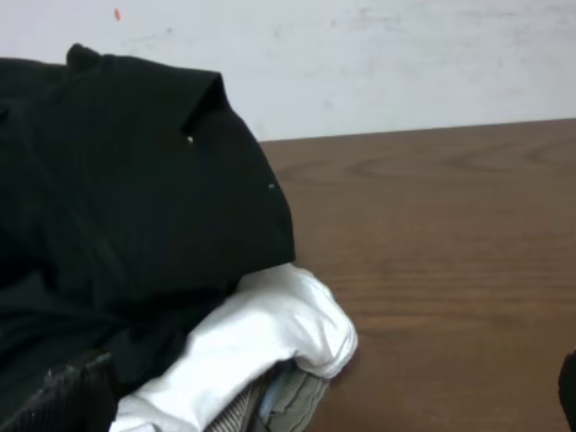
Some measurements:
Input: Tell me the distance from the camera to the white garment at (253, 335).
(A) 23 centimeters (B) 37 centimeters
Output: A
Input: Tell me the distance from the camera to the black shirt at (64, 219).
(A) 13 centimeters (B) 19 centimeters
Output: B
Input: Tell me the distance from the camera to the white wall at (454, 16).
(A) 53 centimeters (B) 216 centimeters (C) 107 centimeters
Output: A
